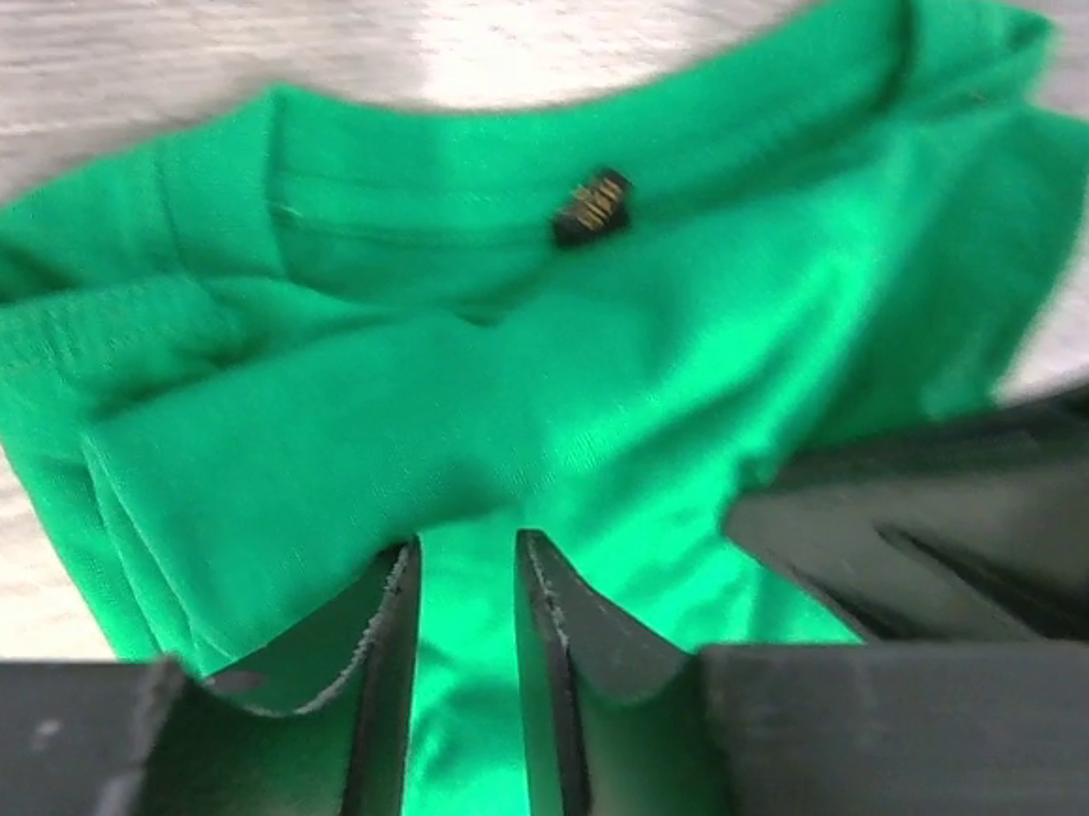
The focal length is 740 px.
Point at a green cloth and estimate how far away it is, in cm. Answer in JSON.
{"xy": [288, 337], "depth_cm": 14.2}
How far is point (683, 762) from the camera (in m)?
0.042
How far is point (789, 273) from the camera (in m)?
0.148
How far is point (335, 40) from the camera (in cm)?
13.9
